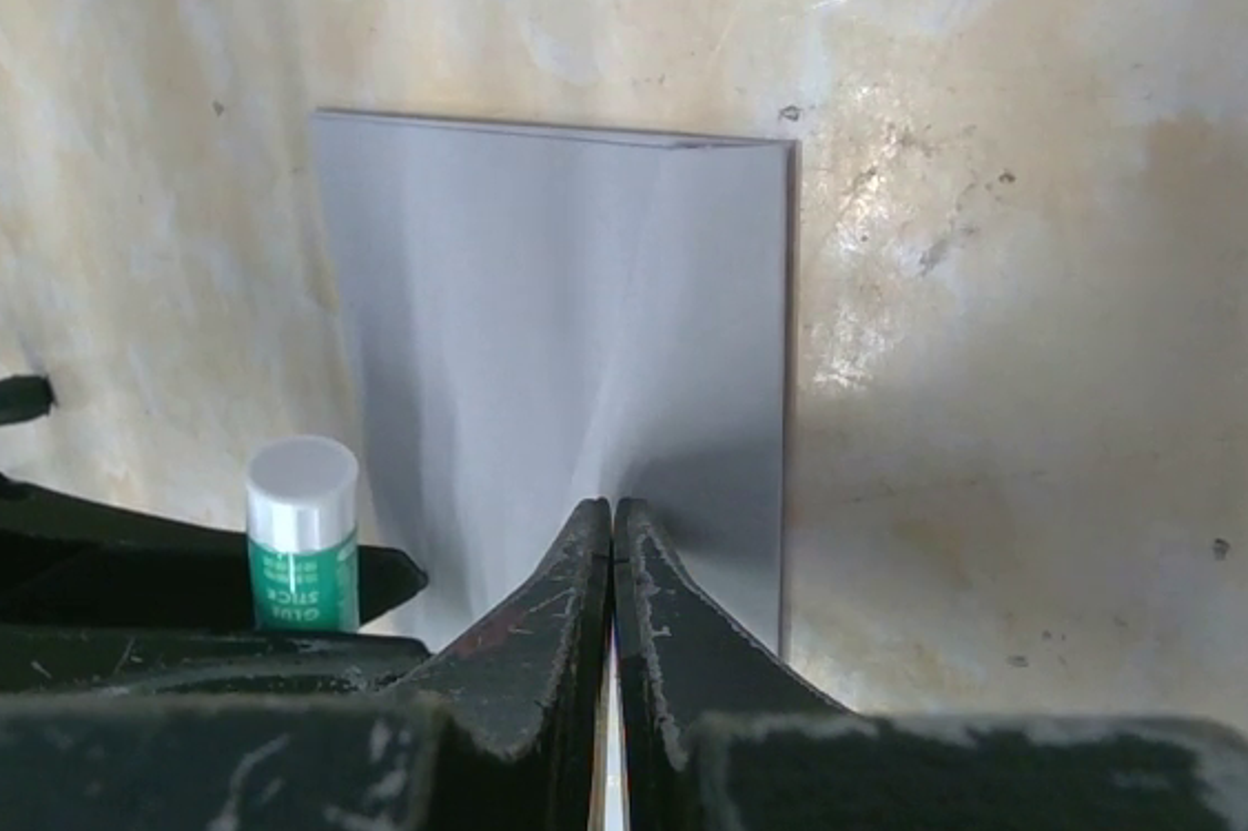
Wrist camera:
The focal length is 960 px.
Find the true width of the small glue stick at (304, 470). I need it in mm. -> roughly 18 mm
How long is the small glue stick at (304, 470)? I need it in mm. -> roughly 35 mm
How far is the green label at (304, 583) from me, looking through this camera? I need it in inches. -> roughly 6.7 in
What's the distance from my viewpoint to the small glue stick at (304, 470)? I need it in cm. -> roughly 16.8 cm
